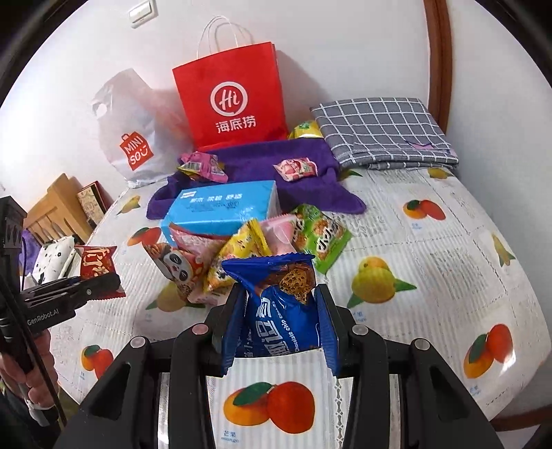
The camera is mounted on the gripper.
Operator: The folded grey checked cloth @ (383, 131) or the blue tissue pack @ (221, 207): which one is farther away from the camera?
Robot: The folded grey checked cloth
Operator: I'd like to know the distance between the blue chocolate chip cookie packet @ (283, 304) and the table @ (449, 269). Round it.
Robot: ~24 cm
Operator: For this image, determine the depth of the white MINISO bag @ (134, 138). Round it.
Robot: ~39 cm
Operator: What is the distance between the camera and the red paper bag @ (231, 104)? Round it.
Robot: ~40 cm
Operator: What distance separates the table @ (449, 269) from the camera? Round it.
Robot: ~20 cm
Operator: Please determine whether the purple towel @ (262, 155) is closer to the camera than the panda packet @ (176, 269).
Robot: No
